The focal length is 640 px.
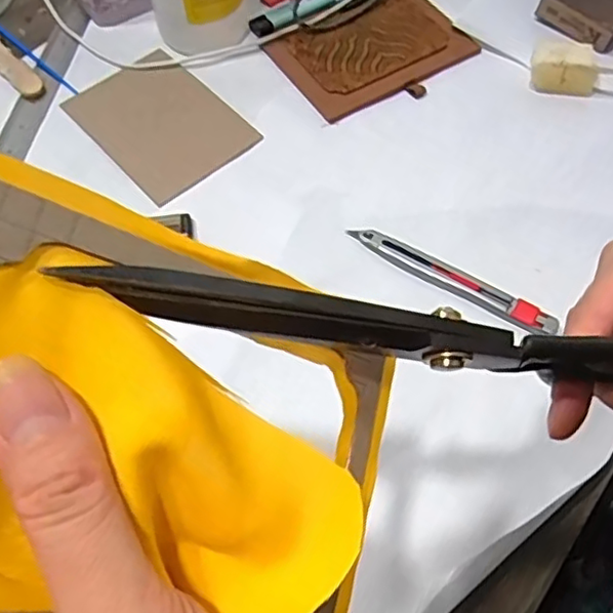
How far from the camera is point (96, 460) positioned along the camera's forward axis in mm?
144

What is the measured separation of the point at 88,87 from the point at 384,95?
0.242 m

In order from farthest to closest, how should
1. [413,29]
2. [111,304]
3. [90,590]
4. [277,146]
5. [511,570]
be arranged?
[413,29], [277,146], [511,570], [111,304], [90,590]

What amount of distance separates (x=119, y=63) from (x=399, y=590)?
45.6 cm

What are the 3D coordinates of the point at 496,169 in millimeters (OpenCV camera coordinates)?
(144, -103, 477)

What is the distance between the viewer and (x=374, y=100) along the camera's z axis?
1.664ft

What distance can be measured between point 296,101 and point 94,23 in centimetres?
20.3

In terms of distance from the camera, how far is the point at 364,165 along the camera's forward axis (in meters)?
0.475

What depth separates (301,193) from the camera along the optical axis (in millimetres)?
467

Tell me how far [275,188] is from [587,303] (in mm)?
281

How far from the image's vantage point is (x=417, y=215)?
0.456 metres

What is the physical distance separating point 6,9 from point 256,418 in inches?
22.52

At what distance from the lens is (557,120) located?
1.639 feet

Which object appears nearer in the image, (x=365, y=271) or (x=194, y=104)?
(x=365, y=271)

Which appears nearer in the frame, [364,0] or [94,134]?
[94,134]

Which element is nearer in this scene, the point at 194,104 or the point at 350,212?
the point at 350,212

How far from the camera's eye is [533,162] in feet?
1.576

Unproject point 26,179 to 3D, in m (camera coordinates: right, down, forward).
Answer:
(-0.064, -0.029, 0.149)

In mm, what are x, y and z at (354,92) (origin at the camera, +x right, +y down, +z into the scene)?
(38, -170, 508)

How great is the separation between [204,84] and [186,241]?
38.7 centimetres

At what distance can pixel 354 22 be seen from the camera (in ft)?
1.795

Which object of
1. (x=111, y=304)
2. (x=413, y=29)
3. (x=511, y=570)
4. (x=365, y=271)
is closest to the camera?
(x=111, y=304)

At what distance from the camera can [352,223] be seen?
0.451 metres
